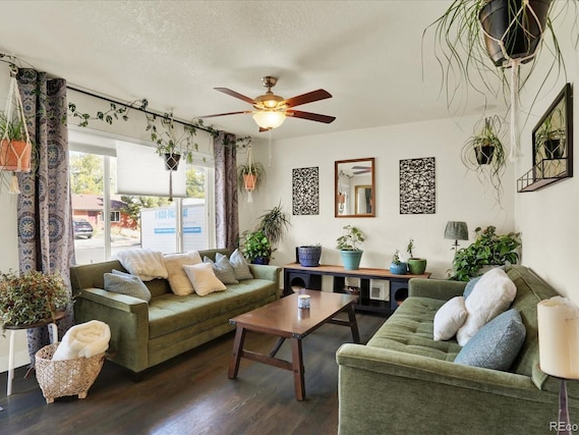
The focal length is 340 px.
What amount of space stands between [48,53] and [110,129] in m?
1.09

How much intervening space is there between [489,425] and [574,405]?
0.31m

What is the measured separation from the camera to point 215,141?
4.92m

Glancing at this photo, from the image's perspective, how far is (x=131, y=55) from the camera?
2617mm

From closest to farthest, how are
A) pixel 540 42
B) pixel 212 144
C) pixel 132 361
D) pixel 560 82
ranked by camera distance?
pixel 540 42, pixel 560 82, pixel 132 361, pixel 212 144

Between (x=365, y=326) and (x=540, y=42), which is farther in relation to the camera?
(x=365, y=326)

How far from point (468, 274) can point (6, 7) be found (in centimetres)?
426

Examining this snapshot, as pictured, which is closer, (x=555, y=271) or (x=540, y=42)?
(x=540, y=42)

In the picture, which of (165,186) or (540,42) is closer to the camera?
(540,42)

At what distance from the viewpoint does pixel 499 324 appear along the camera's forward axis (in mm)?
1664

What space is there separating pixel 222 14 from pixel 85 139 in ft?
7.23

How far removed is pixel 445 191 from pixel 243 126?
278 cm

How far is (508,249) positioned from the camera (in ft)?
11.2

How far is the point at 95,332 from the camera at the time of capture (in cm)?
251

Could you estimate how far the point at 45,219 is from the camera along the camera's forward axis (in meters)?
2.90

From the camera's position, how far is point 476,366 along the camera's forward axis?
5.06 feet

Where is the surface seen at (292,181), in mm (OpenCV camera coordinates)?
(48, -557, 5351)

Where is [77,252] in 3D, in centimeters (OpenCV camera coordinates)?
(-213, 35, 345)

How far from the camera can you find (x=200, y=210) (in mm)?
4943

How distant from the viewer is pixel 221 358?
306cm

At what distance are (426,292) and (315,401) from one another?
1.53m

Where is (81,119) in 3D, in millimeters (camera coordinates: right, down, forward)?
(-2028, -955, 3349)

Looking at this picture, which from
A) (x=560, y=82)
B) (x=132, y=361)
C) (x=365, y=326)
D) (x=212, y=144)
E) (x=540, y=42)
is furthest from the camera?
(x=212, y=144)
